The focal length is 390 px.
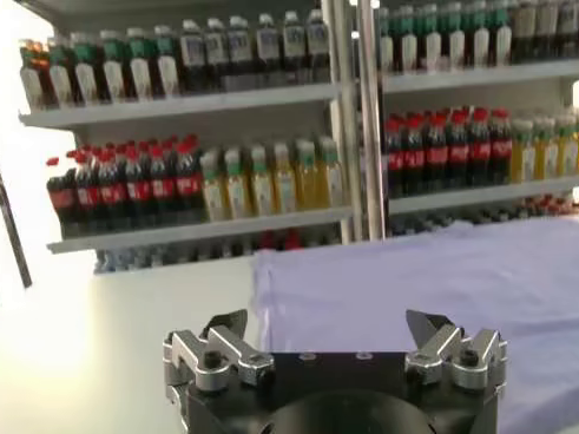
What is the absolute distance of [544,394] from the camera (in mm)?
279

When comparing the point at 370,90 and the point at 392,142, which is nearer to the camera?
the point at 370,90

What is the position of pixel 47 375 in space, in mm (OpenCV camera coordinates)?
(-237, 156, 386)

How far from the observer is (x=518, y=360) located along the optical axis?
12.52 inches

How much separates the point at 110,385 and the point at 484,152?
1177 millimetres

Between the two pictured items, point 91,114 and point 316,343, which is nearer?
point 316,343

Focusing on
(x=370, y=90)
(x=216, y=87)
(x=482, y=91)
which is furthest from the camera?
(x=482, y=91)

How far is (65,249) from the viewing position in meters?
1.15

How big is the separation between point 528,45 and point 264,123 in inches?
35.03

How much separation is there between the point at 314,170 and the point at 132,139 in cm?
70.1

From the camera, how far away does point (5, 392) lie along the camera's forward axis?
1.209 feet

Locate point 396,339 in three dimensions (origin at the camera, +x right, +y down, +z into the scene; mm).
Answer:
(106, 120, 376)

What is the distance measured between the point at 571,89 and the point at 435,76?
796 millimetres

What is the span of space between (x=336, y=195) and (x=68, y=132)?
0.99m

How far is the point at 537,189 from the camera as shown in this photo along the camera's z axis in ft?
3.92

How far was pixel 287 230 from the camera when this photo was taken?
1369 millimetres

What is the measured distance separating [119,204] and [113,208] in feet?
0.07

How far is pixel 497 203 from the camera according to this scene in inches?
57.48

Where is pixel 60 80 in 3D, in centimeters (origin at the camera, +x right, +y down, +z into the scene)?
(-62.8, -37.3, 109.1)

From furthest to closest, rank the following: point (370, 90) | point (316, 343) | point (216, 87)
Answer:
point (216, 87) → point (370, 90) → point (316, 343)

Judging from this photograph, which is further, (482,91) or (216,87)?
(482,91)

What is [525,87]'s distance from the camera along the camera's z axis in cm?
149.2

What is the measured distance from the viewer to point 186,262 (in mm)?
1302
